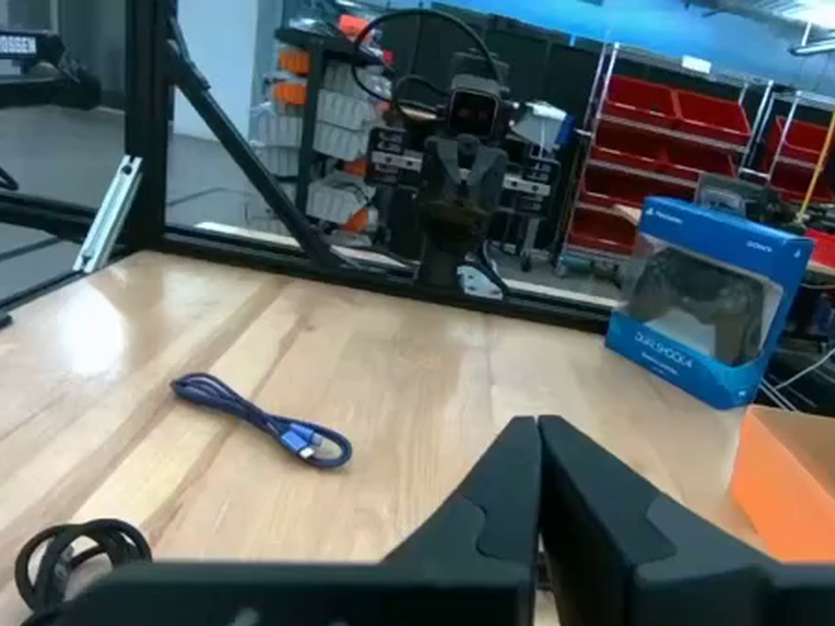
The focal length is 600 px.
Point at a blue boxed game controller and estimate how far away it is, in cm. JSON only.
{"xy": [717, 267], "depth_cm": 61.4}
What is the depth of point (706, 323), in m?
0.63
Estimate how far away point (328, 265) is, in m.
0.73
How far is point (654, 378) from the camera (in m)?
0.66
